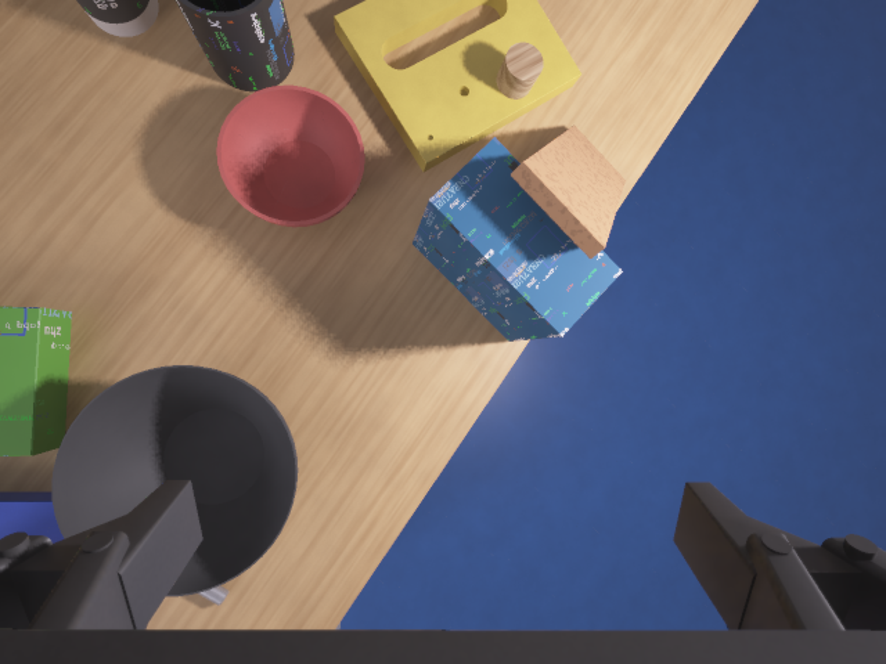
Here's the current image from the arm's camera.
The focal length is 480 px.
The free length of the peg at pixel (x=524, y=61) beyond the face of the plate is 2.8 cm.
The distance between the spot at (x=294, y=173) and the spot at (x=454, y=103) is 14.3 cm.
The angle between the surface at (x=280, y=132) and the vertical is 46°.
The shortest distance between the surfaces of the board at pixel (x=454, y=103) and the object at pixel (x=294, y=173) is 4.1 cm.
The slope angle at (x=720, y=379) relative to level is 0°.
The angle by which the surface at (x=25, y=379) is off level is 0°.
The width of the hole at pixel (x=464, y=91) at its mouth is 0.9 cm.
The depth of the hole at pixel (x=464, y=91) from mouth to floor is 0.6 cm.
